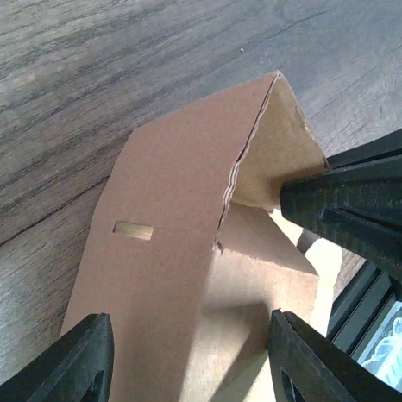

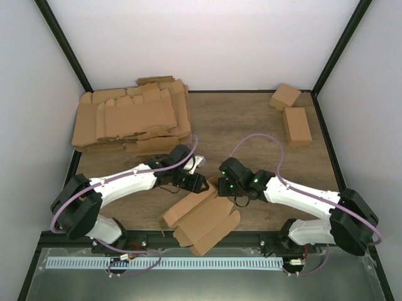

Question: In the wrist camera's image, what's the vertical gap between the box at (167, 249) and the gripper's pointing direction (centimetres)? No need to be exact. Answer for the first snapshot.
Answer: Seen from the wrist camera, the box at (167, 249) sits off the gripper axis vertically, at 2 centimeters up.

